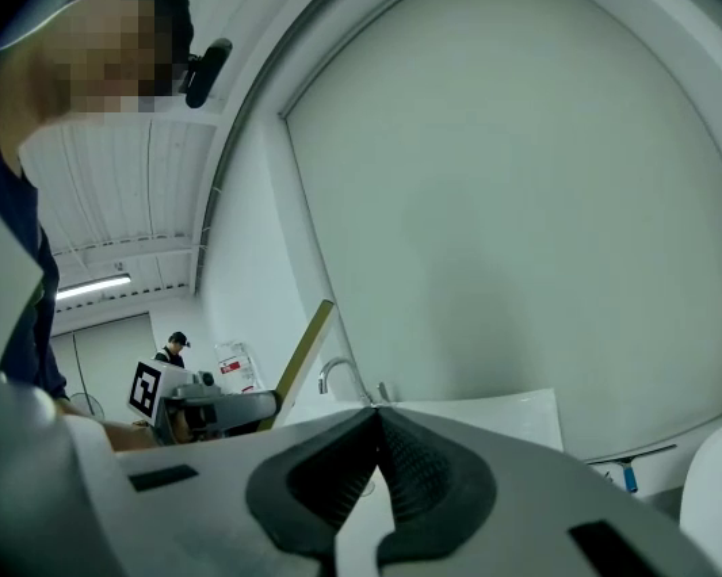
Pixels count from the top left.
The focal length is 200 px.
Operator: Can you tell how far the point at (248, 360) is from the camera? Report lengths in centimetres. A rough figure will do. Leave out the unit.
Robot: 154
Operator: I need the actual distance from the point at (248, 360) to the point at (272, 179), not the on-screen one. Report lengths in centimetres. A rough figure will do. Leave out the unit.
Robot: 137
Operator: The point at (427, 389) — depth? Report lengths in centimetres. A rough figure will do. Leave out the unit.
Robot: 67
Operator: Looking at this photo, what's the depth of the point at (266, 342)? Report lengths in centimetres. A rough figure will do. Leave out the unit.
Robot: 123
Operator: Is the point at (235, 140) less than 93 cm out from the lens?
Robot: no
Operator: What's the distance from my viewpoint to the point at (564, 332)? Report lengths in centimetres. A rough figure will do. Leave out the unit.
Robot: 38
